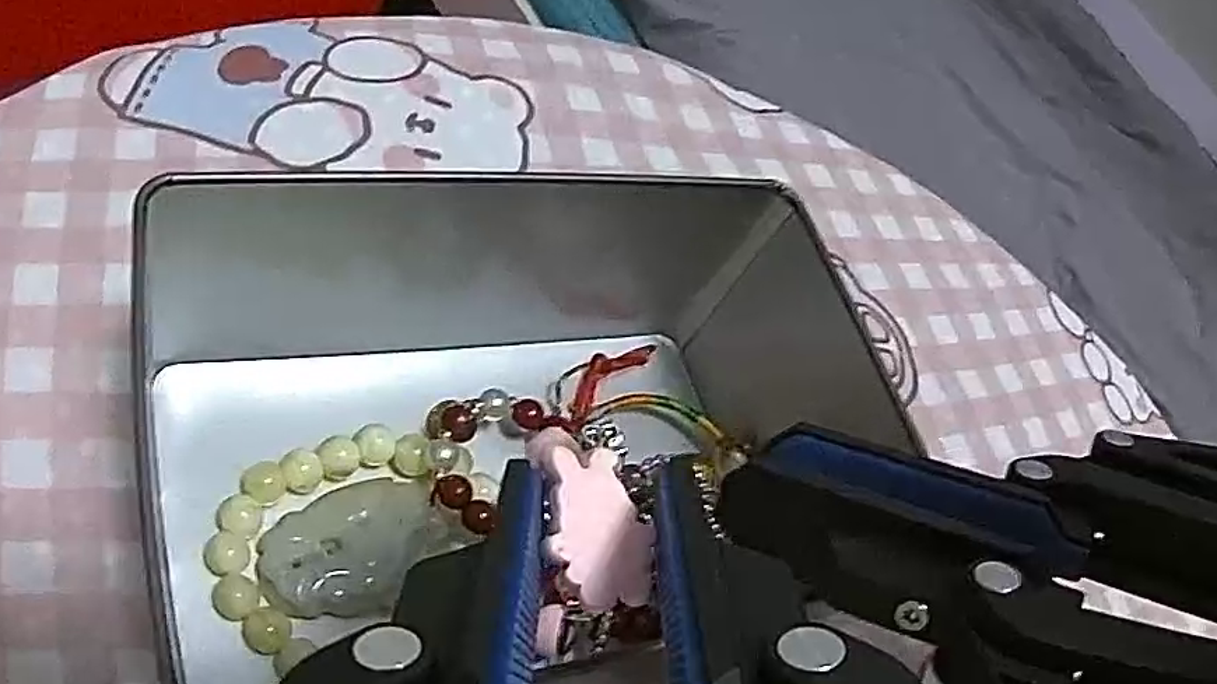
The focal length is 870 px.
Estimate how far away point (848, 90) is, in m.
0.797
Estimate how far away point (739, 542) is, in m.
0.133
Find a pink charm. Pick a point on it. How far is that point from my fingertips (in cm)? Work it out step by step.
Where the fingertips would meet: pixel (596, 493), depth ~ 13.1 cm
Pink charm: pixel (595, 539), depth ~ 11.7 cm
Ahead = object depth - fingertip depth = 11.7 - 13.1 = -1.4 cm
Right of the fingertips ~ 0.0 cm
Down from the fingertips ~ 0.3 cm
Total distance = sqrt(ahead**2 + right**2 + down**2) = sqrt((-1.4)**2 + 0.0**2 + 0.3**2) = 1.4 cm
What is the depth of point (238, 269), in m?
0.162
